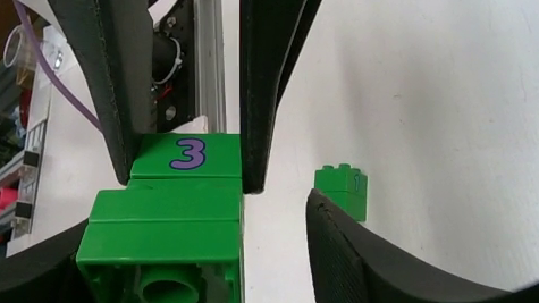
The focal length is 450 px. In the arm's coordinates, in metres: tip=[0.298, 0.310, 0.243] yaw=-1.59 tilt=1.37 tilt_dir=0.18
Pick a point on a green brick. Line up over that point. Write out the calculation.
Green brick: pixel (169, 154)
Where the gripper would land: (460, 271)
Error right in the image ≈ 0.004 m
Error up in the image ≈ 0.007 m
Image right, in the arm's axes = (cos(yaw), sin(yaw)) = (cos(-1.59), sin(-1.59)) = (-0.019, -1.000)
Image up, in the arm's axes = (-sin(yaw), cos(yaw)) = (1.000, -0.019)
Move = error right × image right + error up × image up = 0.004 × (-0.019, -1.000) + 0.007 × (1.000, -0.019) = (0.007, -0.004) m
Goal = tip + move = (0.298, 0.310) + (0.007, -0.004) = (0.305, 0.306) m
Length of the move = √(0.007² + (-0.004)²) = 0.008 m
Lined up already (within 0.02 m)? 0.008 < 0.02, so yes
